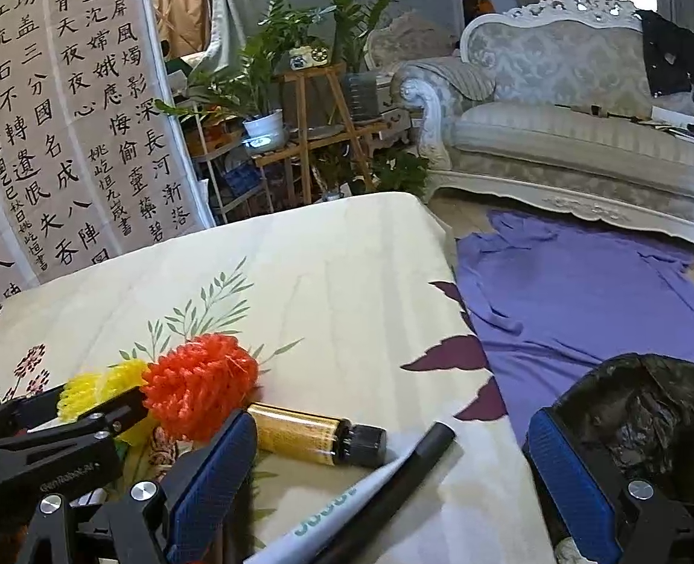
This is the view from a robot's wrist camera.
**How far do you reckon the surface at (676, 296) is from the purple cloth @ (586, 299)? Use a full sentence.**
As the crow flies, the surface at (676, 296) to the purple cloth @ (586, 299) is 15.6 in.

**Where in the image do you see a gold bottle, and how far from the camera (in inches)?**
(315, 435), 6.2 in

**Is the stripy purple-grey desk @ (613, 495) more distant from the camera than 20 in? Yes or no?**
I can't spot any stripy purple-grey desk.

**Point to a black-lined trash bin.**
(689, 426)

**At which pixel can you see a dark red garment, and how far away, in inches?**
This image doesn't seem to have a dark red garment in it.

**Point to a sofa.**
(592, 124)

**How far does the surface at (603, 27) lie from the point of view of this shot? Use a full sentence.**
The surface at (603, 27) is at a depth of 51.8 in.

